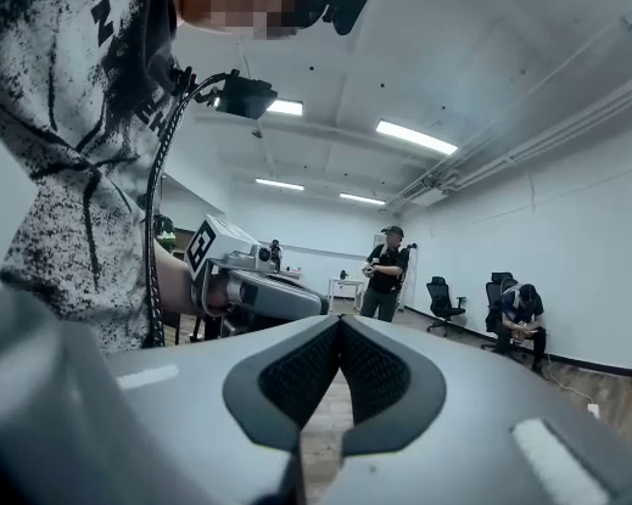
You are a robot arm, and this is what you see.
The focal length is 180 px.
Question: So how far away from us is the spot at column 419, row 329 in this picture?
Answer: 326 cm

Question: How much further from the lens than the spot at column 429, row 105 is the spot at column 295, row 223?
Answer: 390 cm

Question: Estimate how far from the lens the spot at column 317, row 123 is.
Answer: 283 cm

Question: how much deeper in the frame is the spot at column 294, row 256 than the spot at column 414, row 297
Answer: 111 cm

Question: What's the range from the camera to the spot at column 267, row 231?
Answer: 579 cm

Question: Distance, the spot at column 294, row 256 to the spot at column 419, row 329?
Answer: 410 cm

